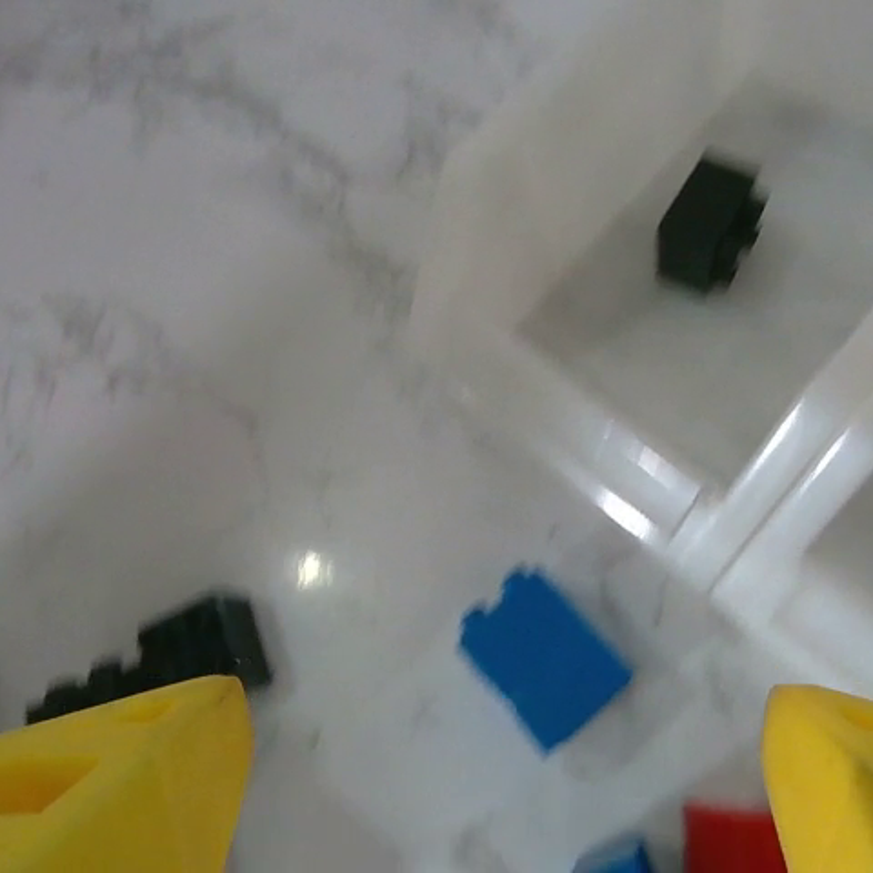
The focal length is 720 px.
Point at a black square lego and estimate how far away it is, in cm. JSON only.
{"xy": [710, 226], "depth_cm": 22.2}
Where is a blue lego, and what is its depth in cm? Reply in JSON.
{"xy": [535, 650], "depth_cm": 19.3}
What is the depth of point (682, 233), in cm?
22.4
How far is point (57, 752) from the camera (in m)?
0.071
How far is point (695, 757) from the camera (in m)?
0.205
